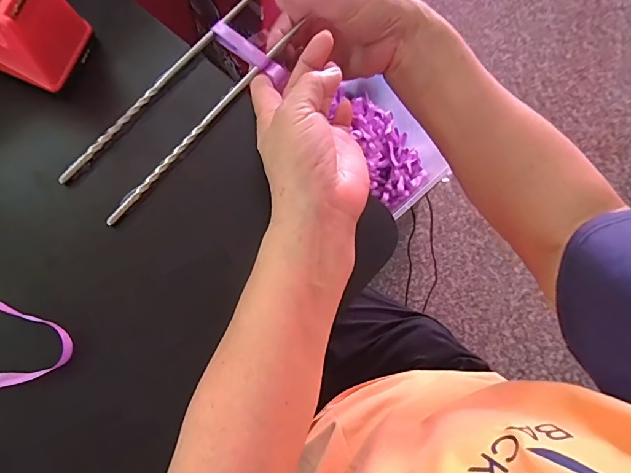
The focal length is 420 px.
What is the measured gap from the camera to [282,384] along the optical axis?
0.232 metres

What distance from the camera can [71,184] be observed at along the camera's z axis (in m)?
0.307

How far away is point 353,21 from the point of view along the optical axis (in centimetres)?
35.4

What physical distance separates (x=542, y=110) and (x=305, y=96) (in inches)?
47.38

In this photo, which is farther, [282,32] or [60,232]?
[282,32]

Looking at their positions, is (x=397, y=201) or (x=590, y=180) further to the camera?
(x=397, y=201)

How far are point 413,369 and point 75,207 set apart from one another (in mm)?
381

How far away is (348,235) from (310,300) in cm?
4.8

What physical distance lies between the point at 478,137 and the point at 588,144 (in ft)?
3.571

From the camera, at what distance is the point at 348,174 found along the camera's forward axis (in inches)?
10.71

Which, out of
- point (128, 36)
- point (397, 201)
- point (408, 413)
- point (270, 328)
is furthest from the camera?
point (397, 201)

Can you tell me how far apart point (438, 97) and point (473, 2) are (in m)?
1.196

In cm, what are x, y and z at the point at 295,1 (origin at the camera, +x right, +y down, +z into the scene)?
(-1.7, -17.6, 33.1)

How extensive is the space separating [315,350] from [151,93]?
0.230m

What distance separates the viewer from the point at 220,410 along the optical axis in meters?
0.225

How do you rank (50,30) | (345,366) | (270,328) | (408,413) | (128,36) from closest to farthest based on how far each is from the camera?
(270,328) → (50,30) → (128,36) → (408,413) → (345,366)

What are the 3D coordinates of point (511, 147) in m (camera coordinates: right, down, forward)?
(0.155, -0.070, 0.363)

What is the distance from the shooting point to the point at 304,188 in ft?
0.810

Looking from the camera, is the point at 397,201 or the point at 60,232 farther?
the point at 397,201

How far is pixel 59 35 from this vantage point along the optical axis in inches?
11.62

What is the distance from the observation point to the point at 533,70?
1.298 m

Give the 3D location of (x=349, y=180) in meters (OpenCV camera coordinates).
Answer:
(0.020, -0.034, 0.268)

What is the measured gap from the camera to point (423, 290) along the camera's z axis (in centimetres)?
110.4
